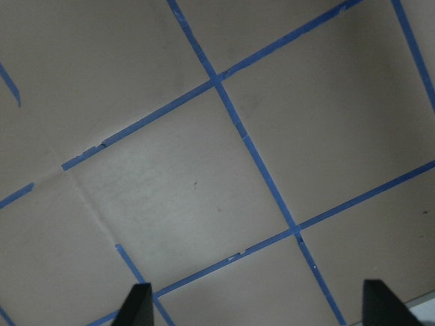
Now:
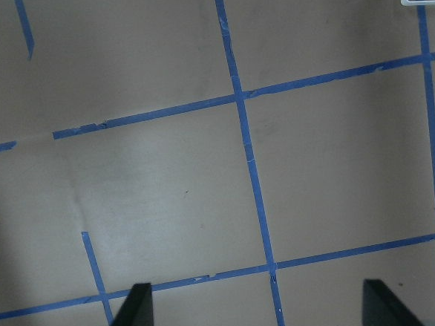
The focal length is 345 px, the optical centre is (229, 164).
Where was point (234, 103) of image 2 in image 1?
[213, 88]
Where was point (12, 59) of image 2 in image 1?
[5, 110]
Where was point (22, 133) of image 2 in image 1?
[36, 173]
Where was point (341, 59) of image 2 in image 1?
[302, 12]
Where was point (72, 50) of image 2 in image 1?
[52, 86]
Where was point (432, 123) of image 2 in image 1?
[412, 47]
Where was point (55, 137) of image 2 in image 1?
[65, 169]
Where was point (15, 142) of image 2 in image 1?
[33, 183]
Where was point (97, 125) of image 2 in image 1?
[97, 146]
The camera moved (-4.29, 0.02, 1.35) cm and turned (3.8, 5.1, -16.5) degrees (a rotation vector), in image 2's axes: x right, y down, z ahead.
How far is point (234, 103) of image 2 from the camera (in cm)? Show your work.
Match in image 1: (213, 88)
Lens distortion: small
Corrected for the turn = (213, 88) rotated by (-3.8, -5.1, 16.5) degrees = (202, 105)
Disparity in x = 202 - 234 = -32 px
Pixels from centre = 202 - 229 = -27 px
Depth = (focal length * move right - pixels from centre * move ahead) / disparity = (345 * (-4.29) - (-27) * 1.35) / (-32) = (-1480.05 - (-36.45)) / (-32) = -1443.6 / (-32) = 45.1 cm
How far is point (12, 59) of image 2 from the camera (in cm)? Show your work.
Match in image 1: (5, 110)
Lens distortion: small
Corrected for the turn = (5, 110) rotated by (-3.8, -5.1, 16.5) degrees = (-14, 62)
Disparity in x = -14 - 12 = -26 px
Pixels from centre = -14 - 229 = -243 px
Depth = (focal length * move right - pixels from centre * move ahead) / disparity = (345 * (-4.29) - (-243) * 1.35) / (-26) = (-1480.05 - (-328.05)) / (-26) = -1152 / (-26) = 44.3 cm
